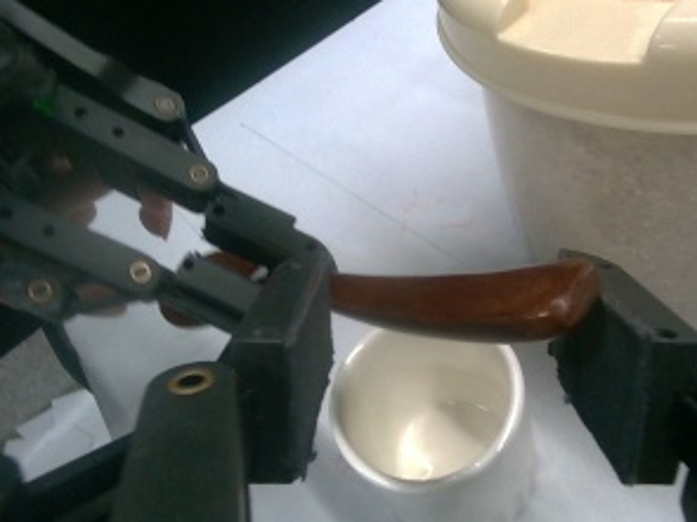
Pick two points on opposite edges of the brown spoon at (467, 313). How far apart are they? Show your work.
True size ≈ 1.1 cm
Edges: (464, 275), (469, 339)
Size in pixels = √((469 − 464)² + (339 − 275)²) = 64 px
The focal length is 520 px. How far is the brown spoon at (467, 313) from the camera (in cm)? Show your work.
Distance = focal length × true size ÷ size in pixels = 520 × 1.1 ÷ 64 = 8.9 cm
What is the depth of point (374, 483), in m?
0.15
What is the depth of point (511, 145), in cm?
19.4
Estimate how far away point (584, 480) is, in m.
0.20
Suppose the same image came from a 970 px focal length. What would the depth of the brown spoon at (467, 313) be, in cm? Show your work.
Distance = focal length × true size ÷ size in pixels = 970 × 1.1 ÷ 64 = 16.7 cm
